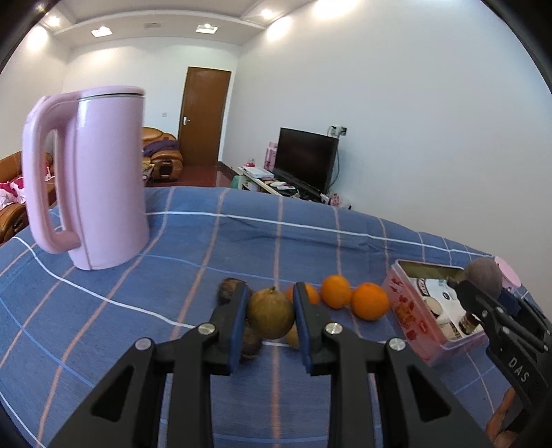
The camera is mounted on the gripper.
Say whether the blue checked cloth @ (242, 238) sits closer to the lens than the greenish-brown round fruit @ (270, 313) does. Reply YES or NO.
NO
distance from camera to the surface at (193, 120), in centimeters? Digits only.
343.0
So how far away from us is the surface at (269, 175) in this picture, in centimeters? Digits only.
205.1
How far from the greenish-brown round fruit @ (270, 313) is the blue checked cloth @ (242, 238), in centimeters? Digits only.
20.0
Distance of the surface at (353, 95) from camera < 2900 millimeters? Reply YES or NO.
YES
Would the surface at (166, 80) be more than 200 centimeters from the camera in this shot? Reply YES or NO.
YES
